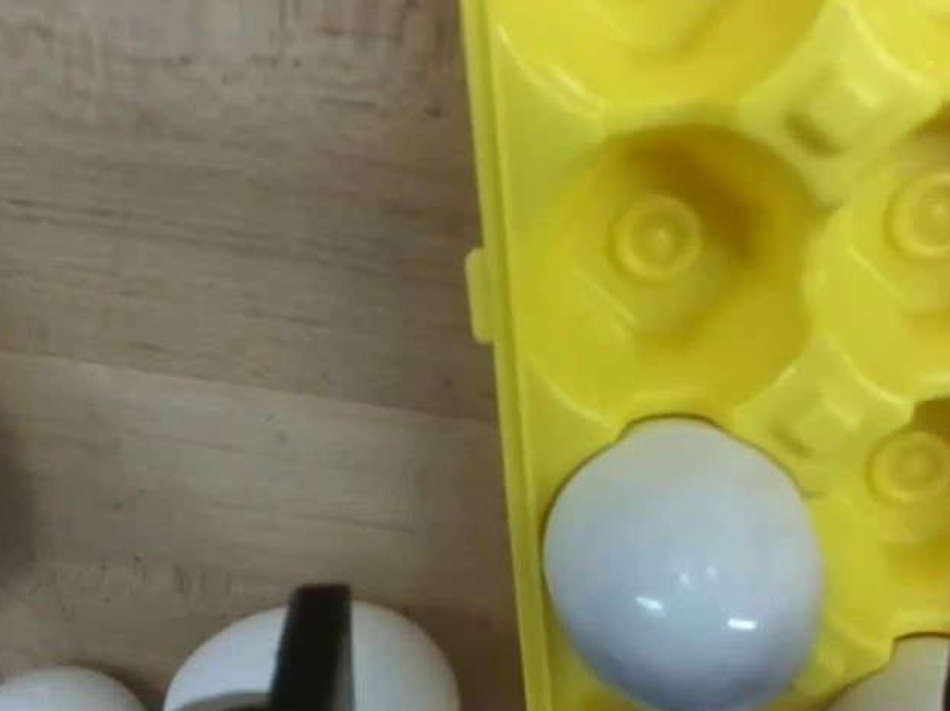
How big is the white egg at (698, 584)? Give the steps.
Real size ~ 4.5 cm
Edges: (600, 454), (780, 693)
Size in the image = sqrt((780 - 600)**2 + (693 - 454)**2) = 299 px
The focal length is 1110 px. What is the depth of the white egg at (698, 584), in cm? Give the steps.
Depth = focal length * real size / size in the image = 1110 * 4.5 / 299 = 16.7 cm
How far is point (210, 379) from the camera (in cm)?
22.2
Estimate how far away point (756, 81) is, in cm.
15.6
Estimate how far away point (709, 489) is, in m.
0.168
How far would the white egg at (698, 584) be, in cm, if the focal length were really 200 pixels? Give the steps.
Depth = focal length * real size / size in the image = 200 * 4.5 / 299 = 3.0 cm
